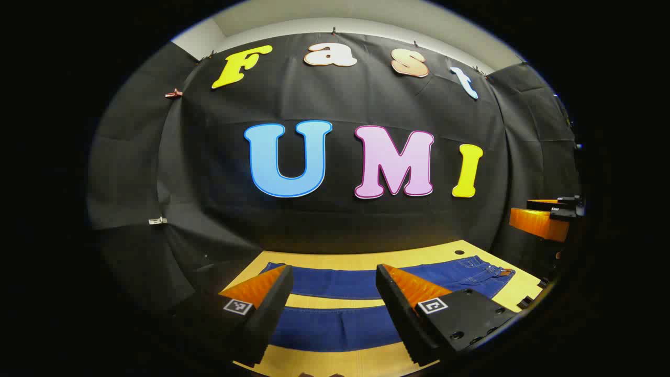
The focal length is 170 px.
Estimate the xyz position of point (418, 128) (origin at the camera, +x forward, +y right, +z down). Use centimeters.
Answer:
(55.9, 33.1, -28.1)

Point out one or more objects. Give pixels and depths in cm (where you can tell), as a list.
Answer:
- waist [492, 272]
- wooden table [366, 259]: 65.7 cm

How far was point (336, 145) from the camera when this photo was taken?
0.560m

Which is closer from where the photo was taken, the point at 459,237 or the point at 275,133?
the point at 275,133

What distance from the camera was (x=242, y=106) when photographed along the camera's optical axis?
501mm

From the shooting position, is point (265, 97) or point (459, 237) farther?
point (459, 237)

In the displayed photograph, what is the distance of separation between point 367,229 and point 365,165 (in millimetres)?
287

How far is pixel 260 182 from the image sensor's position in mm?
570

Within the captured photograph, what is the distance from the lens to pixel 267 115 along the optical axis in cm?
51.8

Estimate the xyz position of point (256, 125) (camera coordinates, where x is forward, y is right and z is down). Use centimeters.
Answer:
(52.2, -28.7, -27.2)

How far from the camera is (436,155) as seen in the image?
0.585m

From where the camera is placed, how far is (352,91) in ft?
1.703

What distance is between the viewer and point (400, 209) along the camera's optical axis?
632mm

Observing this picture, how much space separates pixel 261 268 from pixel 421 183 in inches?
29.62

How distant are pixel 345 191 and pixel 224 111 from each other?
0.618m

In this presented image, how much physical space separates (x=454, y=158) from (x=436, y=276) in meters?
0.556

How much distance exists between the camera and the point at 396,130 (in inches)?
21.98
